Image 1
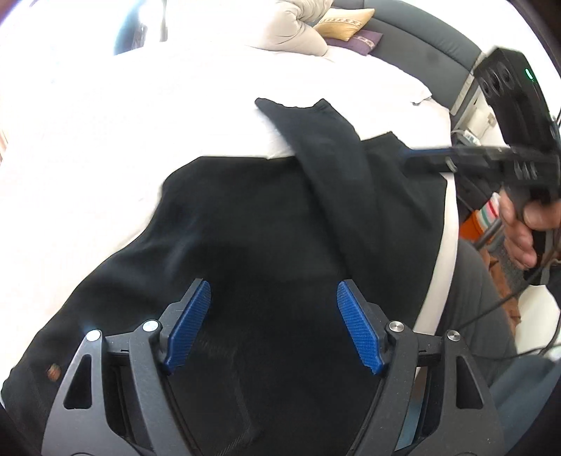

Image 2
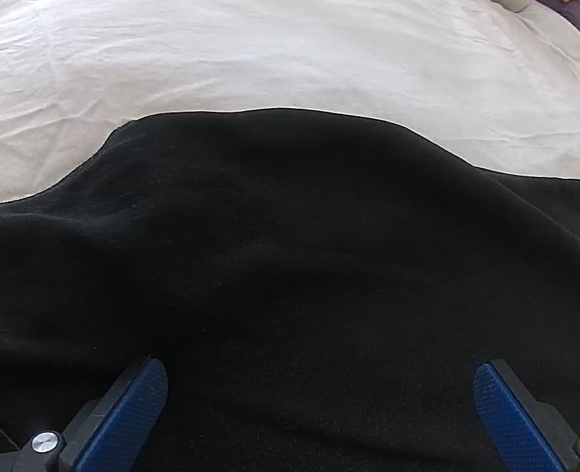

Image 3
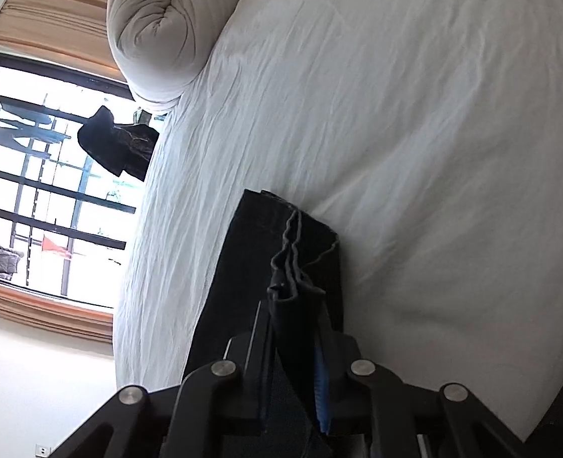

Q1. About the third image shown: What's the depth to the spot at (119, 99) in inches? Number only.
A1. 94.7

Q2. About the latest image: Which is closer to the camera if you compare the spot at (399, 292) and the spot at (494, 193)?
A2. spot at (494, 193)

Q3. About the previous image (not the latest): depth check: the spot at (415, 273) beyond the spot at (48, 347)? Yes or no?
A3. Yes

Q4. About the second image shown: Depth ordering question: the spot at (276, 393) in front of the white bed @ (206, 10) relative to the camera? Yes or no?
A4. Yes

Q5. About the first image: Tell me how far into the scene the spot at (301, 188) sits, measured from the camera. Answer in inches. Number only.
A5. 10.1

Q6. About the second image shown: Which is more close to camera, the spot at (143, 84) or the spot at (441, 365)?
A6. spot at (441, 365)

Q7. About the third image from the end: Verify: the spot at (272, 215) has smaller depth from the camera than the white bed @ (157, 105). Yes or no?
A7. Yes

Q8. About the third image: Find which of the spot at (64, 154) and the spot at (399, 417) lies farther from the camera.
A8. spot at (64, 154)

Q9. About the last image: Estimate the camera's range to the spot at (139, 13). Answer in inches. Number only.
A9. 27.7

